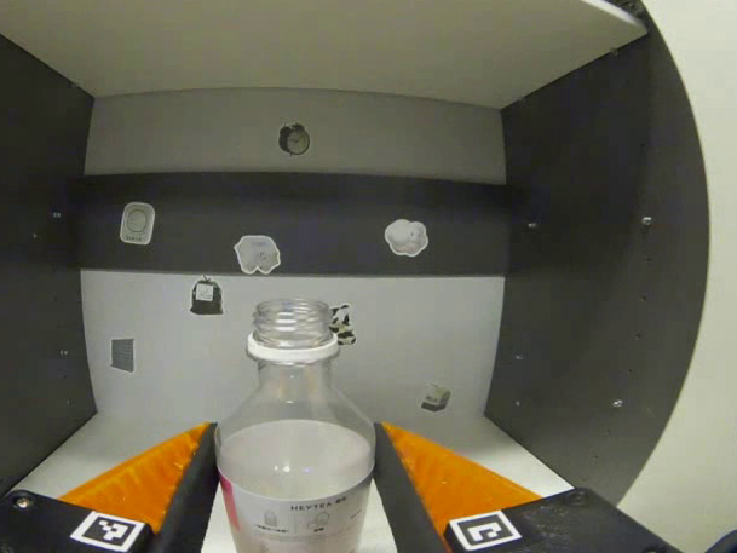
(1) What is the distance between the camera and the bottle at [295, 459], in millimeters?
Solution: Close to 105 mm.
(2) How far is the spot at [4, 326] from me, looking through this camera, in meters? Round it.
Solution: 0.20 m or so.
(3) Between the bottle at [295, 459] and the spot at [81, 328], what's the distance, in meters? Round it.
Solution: Around 0.36 m, point to point.
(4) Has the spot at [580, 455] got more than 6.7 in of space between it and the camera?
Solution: yes
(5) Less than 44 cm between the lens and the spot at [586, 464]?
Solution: yes
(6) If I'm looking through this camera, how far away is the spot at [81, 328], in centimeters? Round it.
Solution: It's 33 cm away.
